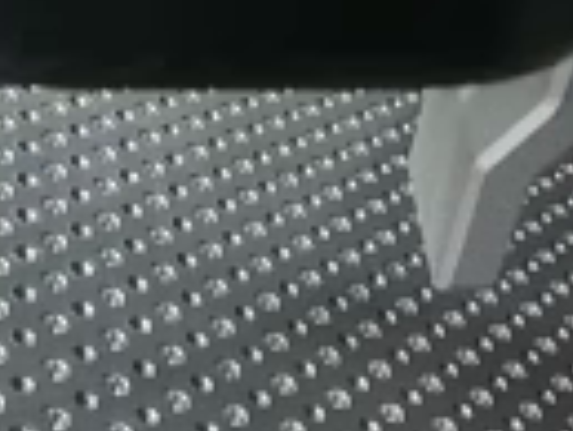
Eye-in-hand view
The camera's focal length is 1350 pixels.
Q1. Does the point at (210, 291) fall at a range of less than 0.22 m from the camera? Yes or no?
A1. no

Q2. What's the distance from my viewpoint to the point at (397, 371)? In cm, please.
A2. 48.4 cm

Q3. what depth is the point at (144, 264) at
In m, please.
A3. 0.468 m

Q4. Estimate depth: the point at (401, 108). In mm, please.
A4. 638 mm

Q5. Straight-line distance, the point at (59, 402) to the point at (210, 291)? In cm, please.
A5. 9.0 cm

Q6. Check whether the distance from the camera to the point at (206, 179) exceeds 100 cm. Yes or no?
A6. no

